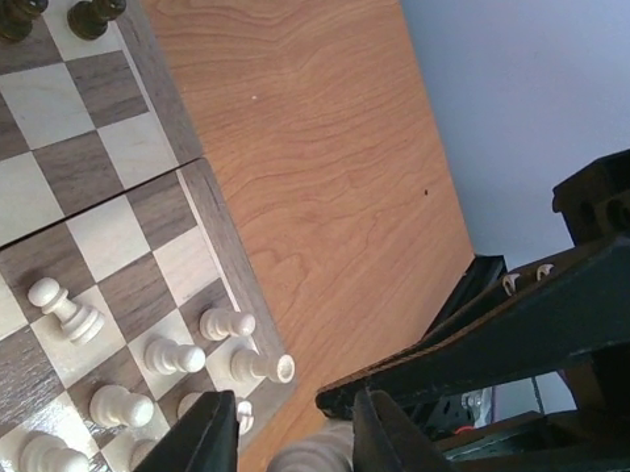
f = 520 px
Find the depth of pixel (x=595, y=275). 102 mm
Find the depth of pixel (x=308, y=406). 342 mm
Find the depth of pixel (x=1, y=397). 174 mm
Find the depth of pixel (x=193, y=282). 248 mm
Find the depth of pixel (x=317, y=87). 394 mm
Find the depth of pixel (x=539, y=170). 607 mm
